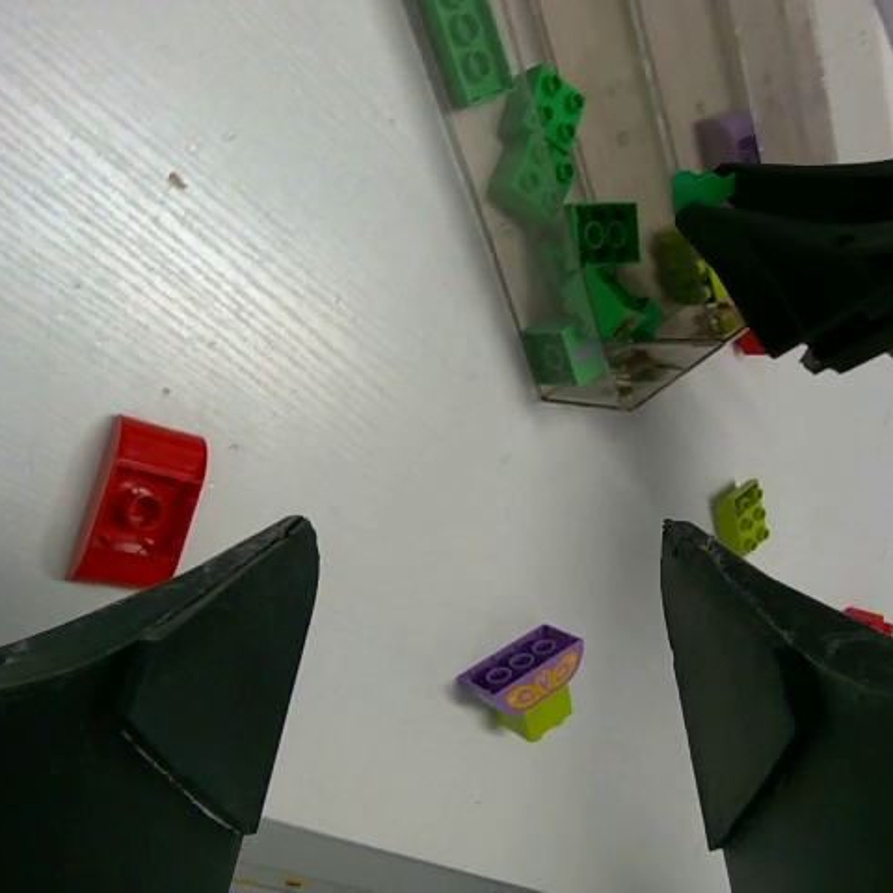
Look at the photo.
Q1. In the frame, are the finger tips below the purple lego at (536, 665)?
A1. No.

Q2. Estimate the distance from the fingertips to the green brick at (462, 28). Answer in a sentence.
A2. The distance separating the green brick at (462, 28) from the fingertips is 0.261m.

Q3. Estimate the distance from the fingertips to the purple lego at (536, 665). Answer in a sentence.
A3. The distance separating the purple lego at (536, 665) from the fingertips is 0.262m.

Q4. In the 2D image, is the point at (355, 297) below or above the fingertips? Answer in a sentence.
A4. In the 2D image, the point at (355, 297) is above the fingertips.

